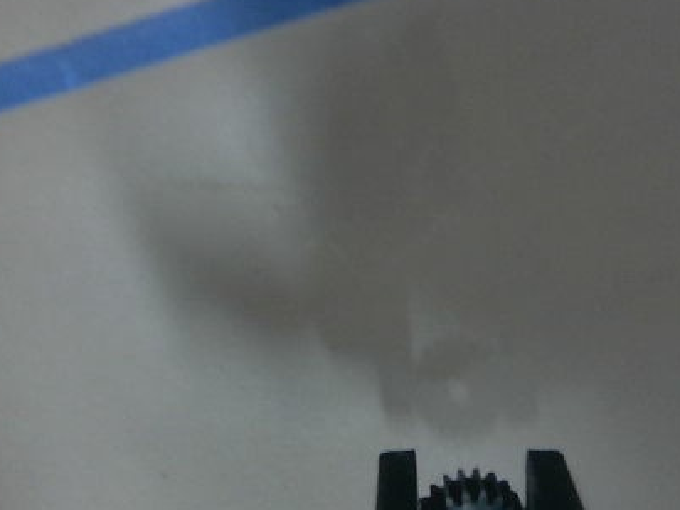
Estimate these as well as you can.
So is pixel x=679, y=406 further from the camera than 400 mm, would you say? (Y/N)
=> N
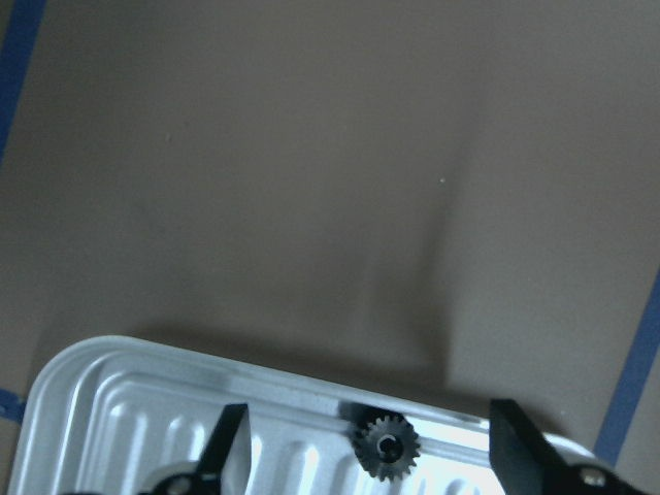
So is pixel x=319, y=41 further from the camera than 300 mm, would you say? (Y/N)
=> N
